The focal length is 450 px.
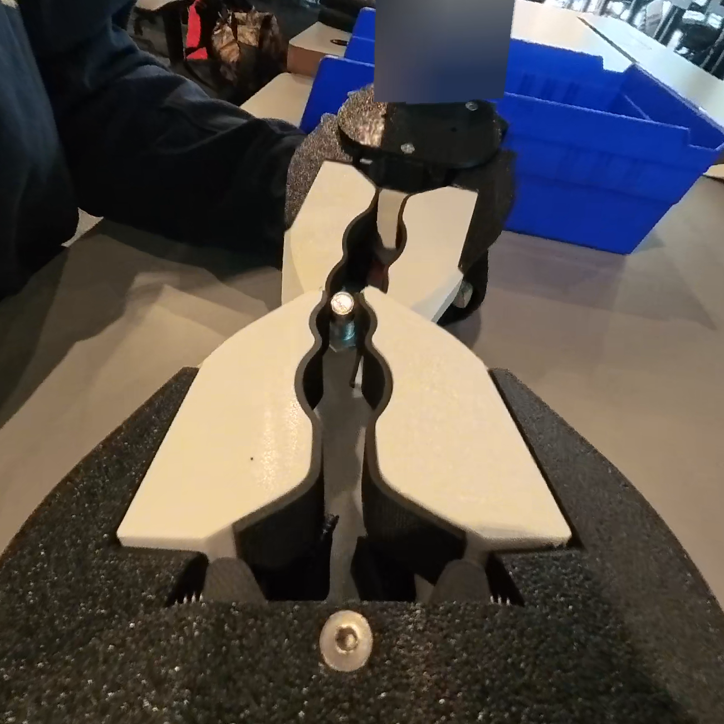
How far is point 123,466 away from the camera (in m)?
0.073

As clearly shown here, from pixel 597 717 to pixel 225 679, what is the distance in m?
0.036

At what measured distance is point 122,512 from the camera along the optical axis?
6.6 cm

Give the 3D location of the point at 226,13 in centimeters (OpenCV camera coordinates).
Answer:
(-35.3, -91.2, 109.3)

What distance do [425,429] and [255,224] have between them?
22.3 centimetres

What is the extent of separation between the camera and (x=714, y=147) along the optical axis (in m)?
0.311

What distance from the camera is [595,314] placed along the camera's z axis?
1.015 feet

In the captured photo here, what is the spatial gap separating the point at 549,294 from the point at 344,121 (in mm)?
196

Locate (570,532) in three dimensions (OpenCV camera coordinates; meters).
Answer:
(0.029, 0.023, 0.066)

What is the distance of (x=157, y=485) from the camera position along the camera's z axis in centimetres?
7.0

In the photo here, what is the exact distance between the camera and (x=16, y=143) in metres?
0.180

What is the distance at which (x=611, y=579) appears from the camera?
61 millimetres

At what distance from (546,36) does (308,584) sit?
1.175m

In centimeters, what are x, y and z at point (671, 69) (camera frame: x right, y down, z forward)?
(61.8, -58.9, 88.1)

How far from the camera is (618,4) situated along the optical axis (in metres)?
4.613

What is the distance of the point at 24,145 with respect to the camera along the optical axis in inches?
7.35
